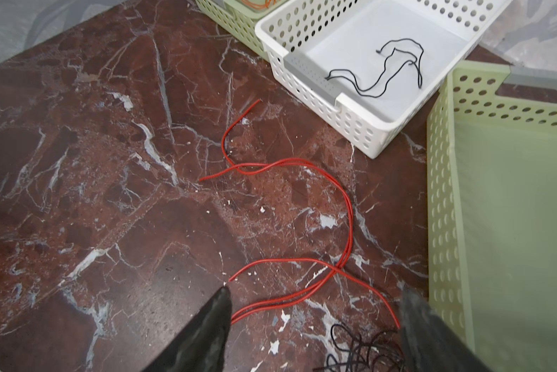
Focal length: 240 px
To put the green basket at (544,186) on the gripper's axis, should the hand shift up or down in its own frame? down
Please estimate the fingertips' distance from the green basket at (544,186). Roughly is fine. 0.34 m
